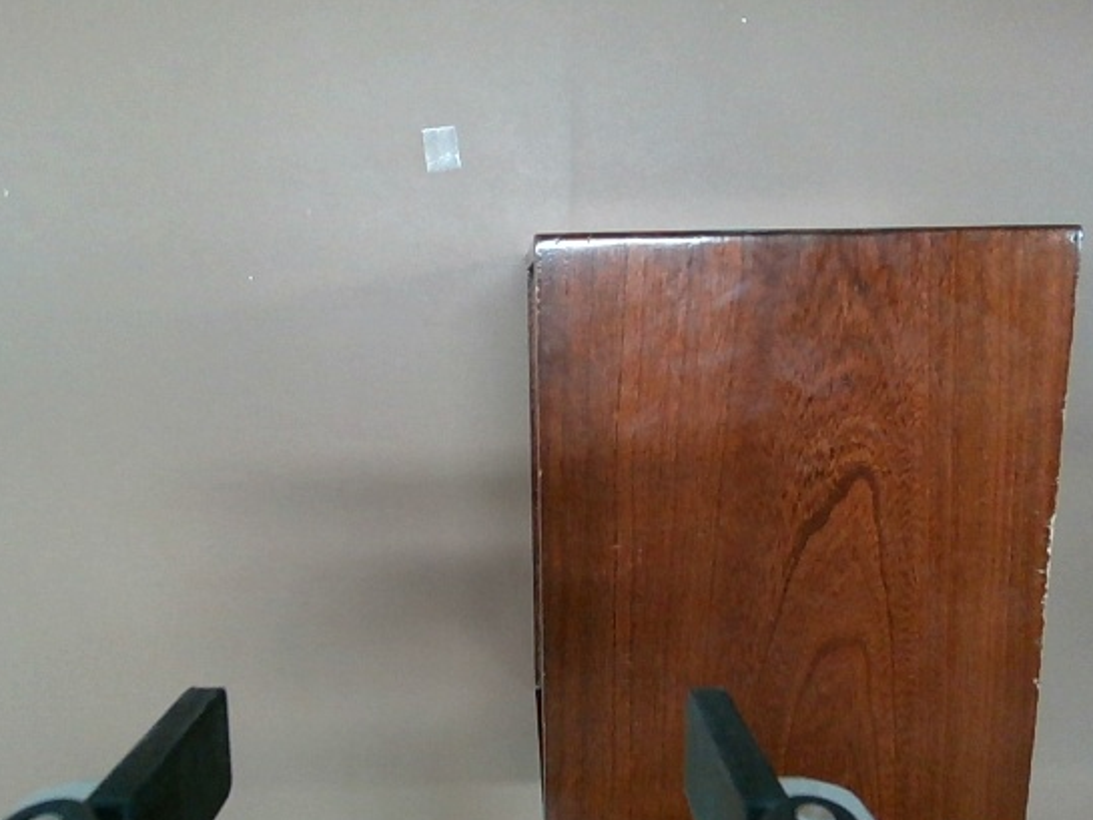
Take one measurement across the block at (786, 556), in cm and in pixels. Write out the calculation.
Physical span ≈ 25.6 cm
Edge pixels: (537, 561), (1048, 551)
Apparent span = sqrt((1048 - 537)^2 + (561 - 551)^2) = 511 px
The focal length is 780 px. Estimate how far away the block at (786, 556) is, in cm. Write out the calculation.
Distance = focal length * physical span / apparent span = 780 * 25.6 / 511 = 39.1 cm
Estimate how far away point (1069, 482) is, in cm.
59.5
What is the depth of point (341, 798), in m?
0.632
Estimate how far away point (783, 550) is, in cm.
38.5
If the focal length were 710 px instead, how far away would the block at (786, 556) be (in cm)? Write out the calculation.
Distance = focal length * physical span / apparent span = 710 * 25.6 / 511 = 35.6 cm
